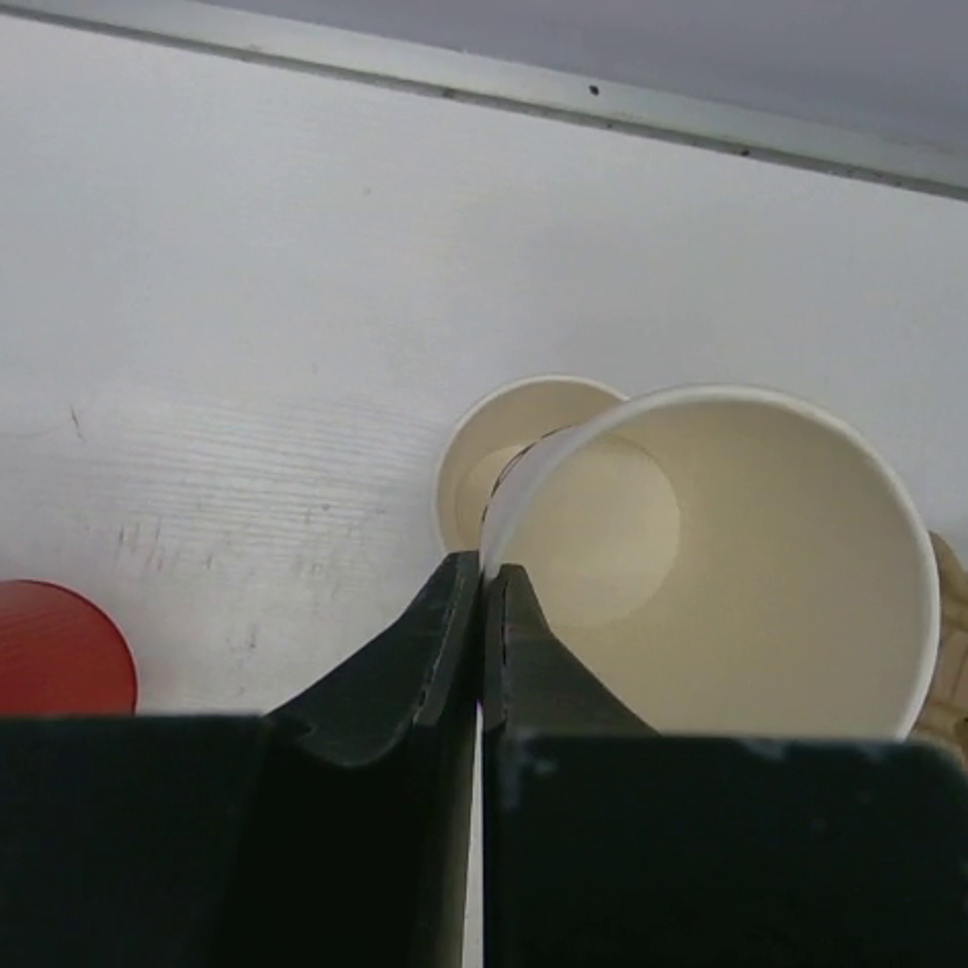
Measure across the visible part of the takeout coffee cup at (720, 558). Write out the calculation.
Real span ≈ 8.3 cm
Opposite edges: (482, 550), (935, 567)
Apparent span = √((935 − 482)² + (567 − 550)²) = 453 px
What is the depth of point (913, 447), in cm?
43.0
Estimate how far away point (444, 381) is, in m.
0.40
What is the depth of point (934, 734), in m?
0.36
